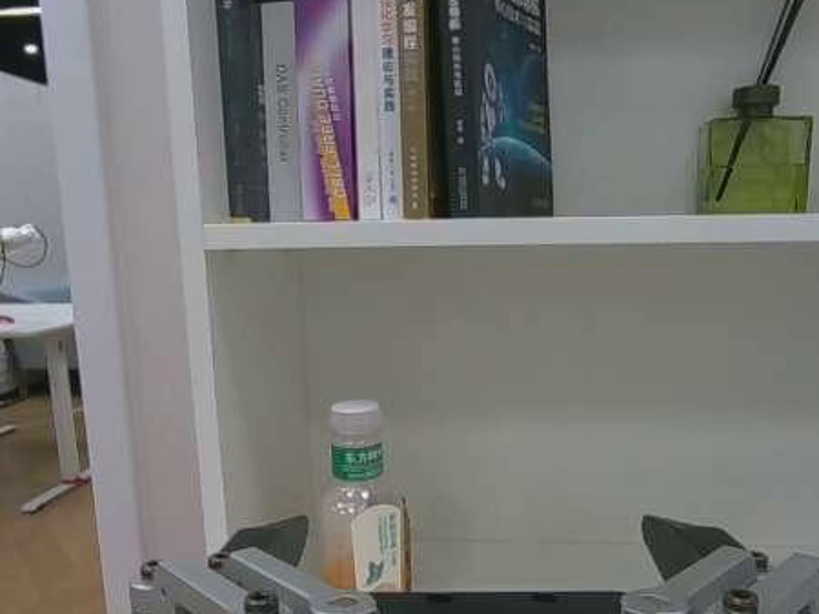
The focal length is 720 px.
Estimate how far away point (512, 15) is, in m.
0.60
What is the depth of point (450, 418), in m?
0.77
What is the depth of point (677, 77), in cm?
67.7
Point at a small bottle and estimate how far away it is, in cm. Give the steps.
Position in the image: (767, 181)
Edges: (701, 149), (810, 149)
Apparent size = 810 - 701 = 109 px
Physical size: about 9.5 cm
Distance = focal length * physical size / apparent size = 720 * 9.5 / 109 = 62.8 cm
